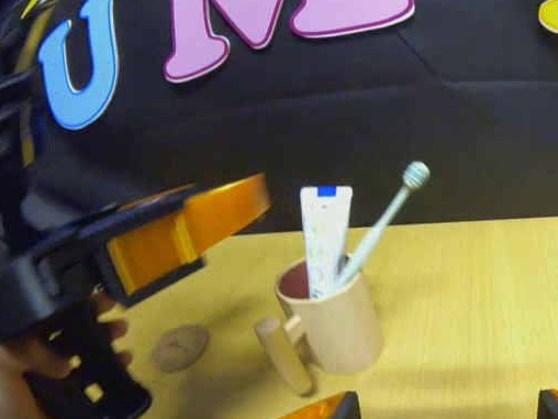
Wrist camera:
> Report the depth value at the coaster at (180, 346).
That's 0.419 m.
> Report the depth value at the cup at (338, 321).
That's 0.273 m.
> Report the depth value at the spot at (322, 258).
That's 0.296 m.
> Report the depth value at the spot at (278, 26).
That's 0.418 m.
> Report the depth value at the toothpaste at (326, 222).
That's 0.298 m.
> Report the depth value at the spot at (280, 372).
That's 0.273 m.
